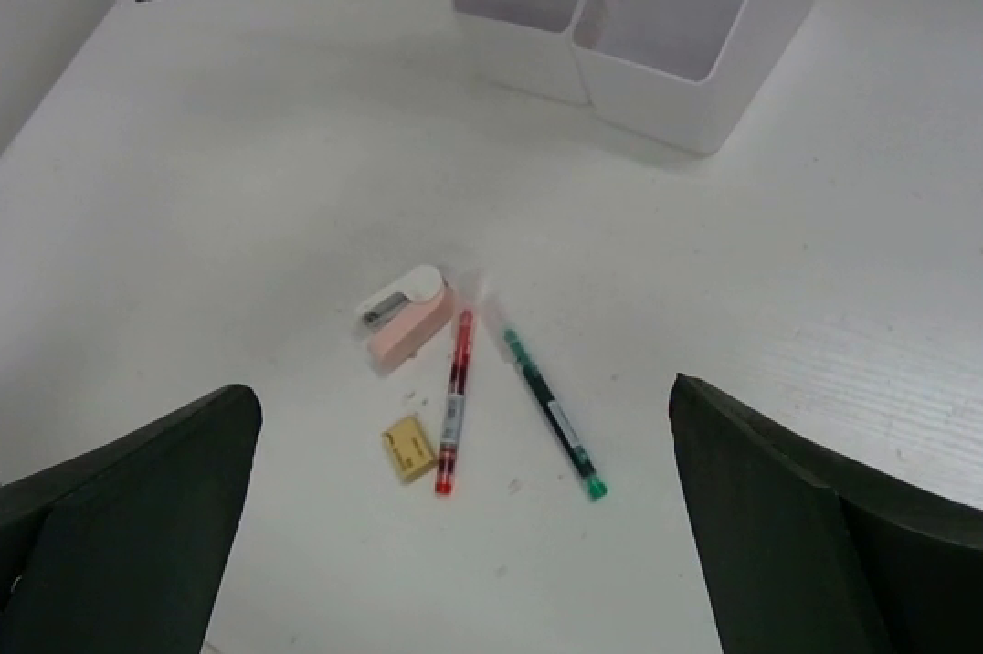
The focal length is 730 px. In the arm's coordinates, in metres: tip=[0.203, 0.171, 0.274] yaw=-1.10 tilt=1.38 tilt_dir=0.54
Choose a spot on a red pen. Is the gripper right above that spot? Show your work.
Red pen: at (454, 417)
Spot straight below the gripper: (642, 570)
Gap right in the picture ≈ -0.100 m
Gap up in the picture ≈ 0.090 m
Picture right, in the arm's axes = (cos(yaw), sin(yaw)) = (cos(-1.10), sin(-1.10)) = (0.454, -0.891)
Picture up, in the arm's axes = (-sin(yaw), cos(yaw)) = (0.891, 0.454)
Move = gap right * picture right + gap up * picture up = -0.100 * (0.454, -0.891) + 0.090 * (0.891, 0.454) = (0.035, 0.130) m
Target = tip + move = (0.203, 0.171) + (0.035, 0.130) = (0.238, 0.301) m
Length of the move = sqrt(0.035^2 + 0.130^2) = 0.135 m
Lined up (within 0.02 m)? 0.135 >= 0.02, so no
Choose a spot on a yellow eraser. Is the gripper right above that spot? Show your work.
Yellow eraser: at (408, 446)
Spot straight below the gripper: (642, 570)
Gap right in the picture ≈ -0.127 m
Gap up in the picture ≈ 0.075 m
Picture right, in the arm's axes = (cos(yaw), sin(yaw)) = (cos(-1.10), sin(-1.10)) = (0.454, -0.891)
Picture up, in the arm's axes = (-sin(yaw), cos(yaw)) = (0.891, 0.454)
Move = gap right * picture right + gap up * picture up = -0.127 * (0.454, -0.891) + 0.075 * (0.891, 0.454) = (0.009, 0.147) m
Target = tip + move = (0.203, 0.171) + (0.009, 0.147) = (0.212, 0.318) m
Length of the move = sqrt(0.009^2 + 0.147^2) = 0.147 m
Lined up (within 0.02 m)? 0.147 >= 0.02, so no
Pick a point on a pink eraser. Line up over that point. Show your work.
Pink eraser: at (421, 318)
Spot straight below the gripper: (642, 570)
Gap right in the picture ≈ -0.115 m
Gap up in the picture ≈ 0.149 m
Picture right, in the arm's axes = (cos(yaw), sin(yaw)) = (cos(-1.10), sin(-1.10)) = (0.454, -0.891)
Picture up, in the arm's axes = (-sin(yaw), cos(yaw)) = (0.891, 0.454)
Move = gap right * picture right + gap up * picture up = -0.115 * (0.454, -0.891) + 0.149 * (0.891, 0.454) = (0.081, 0.170) m
Target = tip + move = (0.203, 0.171) + (0.081, 0.170) = (0.284, 0.341) m
Length of the move = sqrt(0.081^2 + 0.170^2) = 0.188 m
Lined up already (within 0.02 m)? 0.188 >= 0.02, so no
